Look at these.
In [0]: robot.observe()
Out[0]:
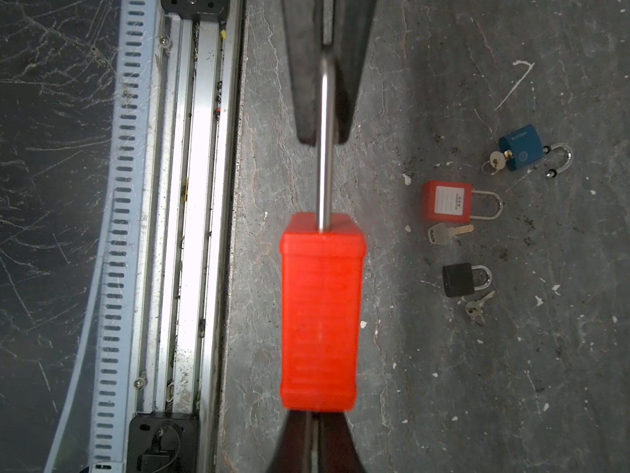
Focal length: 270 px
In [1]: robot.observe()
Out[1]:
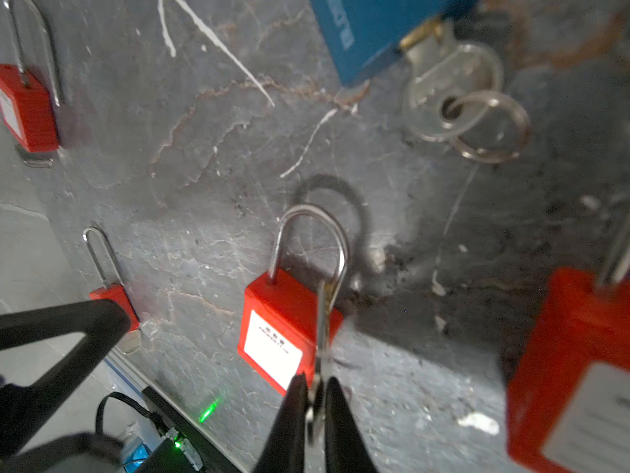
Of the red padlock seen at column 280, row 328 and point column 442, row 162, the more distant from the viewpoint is the red padlock seen at column 280, row 328.
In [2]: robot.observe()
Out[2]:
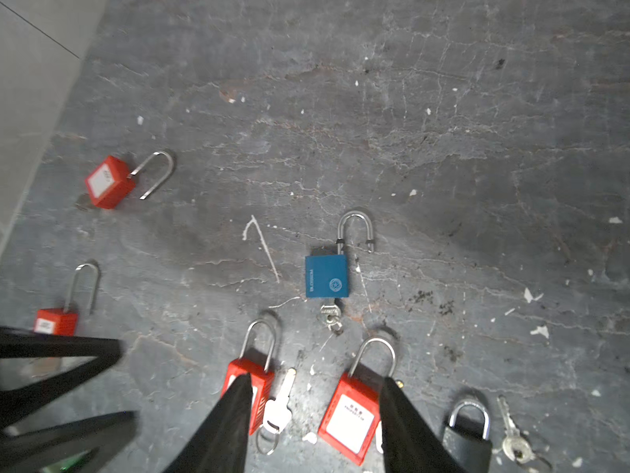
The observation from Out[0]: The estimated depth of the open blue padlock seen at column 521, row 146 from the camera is 291 mm.
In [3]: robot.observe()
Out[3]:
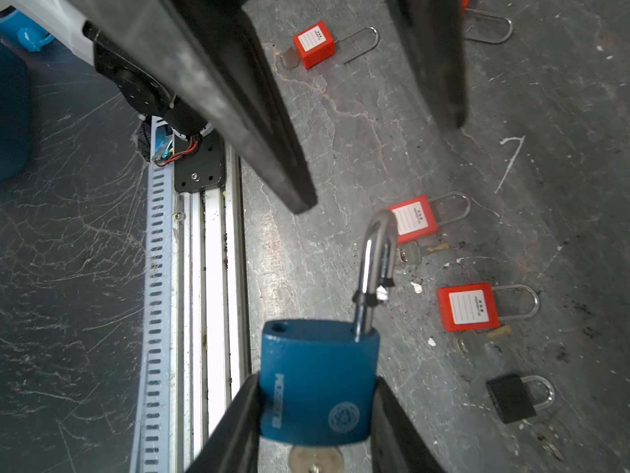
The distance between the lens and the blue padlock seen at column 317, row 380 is 81 mm.
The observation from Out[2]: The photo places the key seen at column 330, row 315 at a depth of 235 mm.
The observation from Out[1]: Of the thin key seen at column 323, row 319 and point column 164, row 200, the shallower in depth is the thin key seen at column 323, row 319.
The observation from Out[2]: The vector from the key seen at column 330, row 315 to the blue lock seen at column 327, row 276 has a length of 35 mm.
